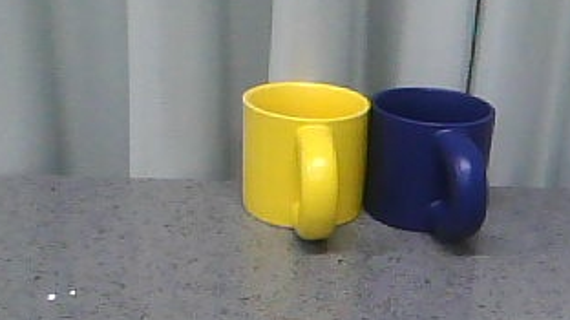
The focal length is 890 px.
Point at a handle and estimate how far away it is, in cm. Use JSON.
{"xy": [316, 218], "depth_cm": 57.2}
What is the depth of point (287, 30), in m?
0.647
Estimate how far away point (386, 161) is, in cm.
61.9
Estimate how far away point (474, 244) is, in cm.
61.9
